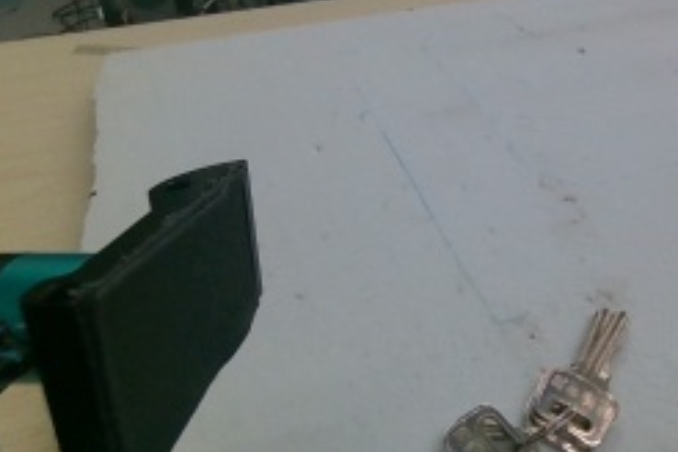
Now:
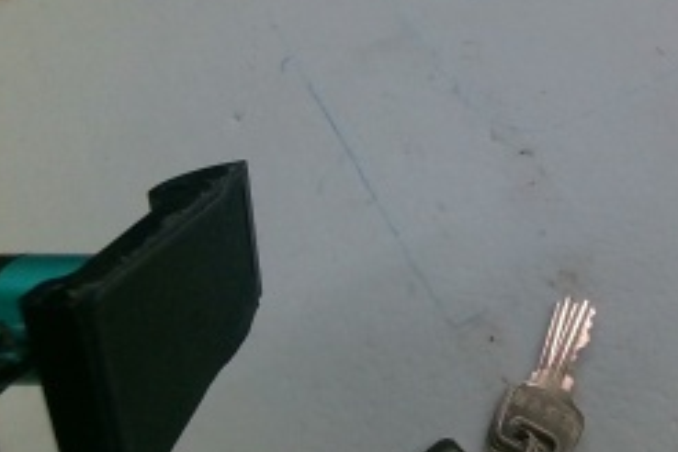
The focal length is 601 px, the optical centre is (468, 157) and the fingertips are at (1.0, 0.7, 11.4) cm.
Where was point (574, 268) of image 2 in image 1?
[611, 289]
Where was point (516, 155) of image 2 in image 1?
[561, 200]
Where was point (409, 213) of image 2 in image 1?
[462, 232]
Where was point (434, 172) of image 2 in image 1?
[486, 204]
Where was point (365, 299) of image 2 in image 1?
[417, 292]
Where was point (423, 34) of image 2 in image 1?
[484, 107]
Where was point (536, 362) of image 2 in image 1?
[574, 359]
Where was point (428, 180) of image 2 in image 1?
[481, 210]
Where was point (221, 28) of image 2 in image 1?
[312, 86]
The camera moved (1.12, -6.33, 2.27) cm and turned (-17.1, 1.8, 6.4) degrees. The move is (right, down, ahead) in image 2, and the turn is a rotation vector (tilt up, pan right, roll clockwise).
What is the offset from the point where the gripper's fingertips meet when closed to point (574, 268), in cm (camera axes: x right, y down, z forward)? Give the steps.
In image 1: (611, 289)
Lens distortion: small
With the camera's turn undone = (611, 289) rotated by (17.1, -1.8, -6.4) degrees = (592, 92)
Disparity in y = 92 - 268 = -176 px
Pixels from centre = 92 - 157 = -65 px
Depth = (focal length * move down - pixels from centre * move ahead) / disparity = (601 * (-6.33) - (-65) * 2.27) / (-176) = (-3804.33 - (-147.55)) / (-176) = -3656.78 / (-176) = 20.8 cm
Right of the camera = (x - centre x) * depth / focal length = (574 - 468) * 20.8 / 601 = 3.7 cm
Down from the camera = (y - centre y) * depth / focal length = (268 - 157) * 20.8 / 601 = 3.8 cm
From the fingertips = (right, down, depth) - fingertips = (3.7, 3.8, 20.8) - (1.0, 0.7, 11.4) = (2.7, 3.1, 9.4) cm
Would the fingertips close on that exact spot? no
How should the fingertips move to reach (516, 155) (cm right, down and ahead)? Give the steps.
In image 1: (561, 200)
Lens distortion: small
With the camera's turn undone = (561, 200) rotated by (17.1, -1.8, -6.4) degrees = (538, 9)
Disparity in y = 9 - 155 = -146 px
Pixels from centre = 9 - 157 = -148 px
Depth = (focal length * move down - pixels from centre * move ahead) / disparity = (601 * (-6.33) - (-148) * 2.27) / (-146) = (-3804.33 - (-335.96)) / (-146) = -3468.37 / (-146) = 23.8 cm
Right of the camera = (x - centre x) * depth / focal length = (516 - 468) * 23.8 / 601 = 1.9 cm
Down from the camera = (y - centre y) * depth / focal length = (155 - 157) * 23.8 / 601 = -0.1 cm
From the fingertips = (right, down, depth) - fingertips = (1.9, -0.1, 23.8) - (1.0, 0.7, 11.4) = (0.9, -0.8, 12.4) cm
Would the fingertips close on that exact spot? no
